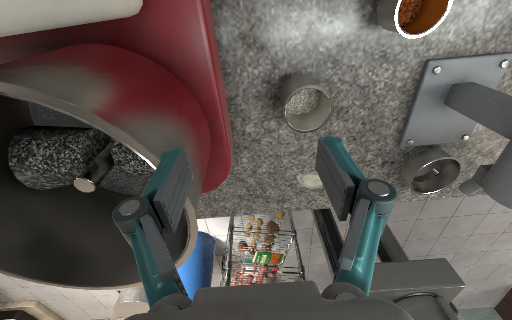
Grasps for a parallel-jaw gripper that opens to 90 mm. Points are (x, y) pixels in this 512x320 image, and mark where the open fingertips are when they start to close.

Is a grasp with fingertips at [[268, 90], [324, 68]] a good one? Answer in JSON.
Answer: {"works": false, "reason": "slips"}

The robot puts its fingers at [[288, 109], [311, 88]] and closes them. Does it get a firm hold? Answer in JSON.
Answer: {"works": false, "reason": "too_narrow"}

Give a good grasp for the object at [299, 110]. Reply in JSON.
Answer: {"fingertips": [[277, 108], [322, 80]]}

